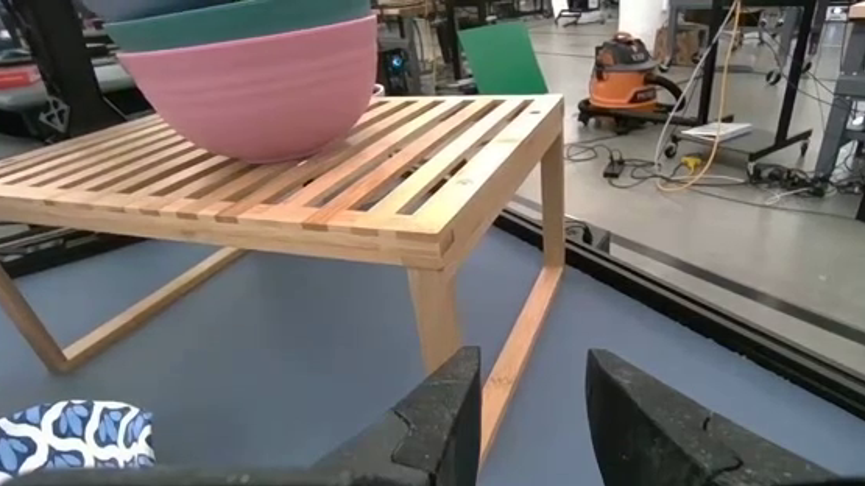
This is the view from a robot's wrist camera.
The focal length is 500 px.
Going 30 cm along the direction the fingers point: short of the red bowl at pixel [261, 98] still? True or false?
False.
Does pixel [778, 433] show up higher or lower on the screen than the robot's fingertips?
Lower.
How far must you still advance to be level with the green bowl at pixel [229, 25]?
190 mm.
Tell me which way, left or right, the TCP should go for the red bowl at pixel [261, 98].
Left.
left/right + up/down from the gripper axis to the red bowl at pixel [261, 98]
Left by 135 mm and up by 53 mm.
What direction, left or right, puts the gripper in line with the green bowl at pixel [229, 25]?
Left.
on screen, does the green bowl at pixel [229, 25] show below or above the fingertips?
Above.
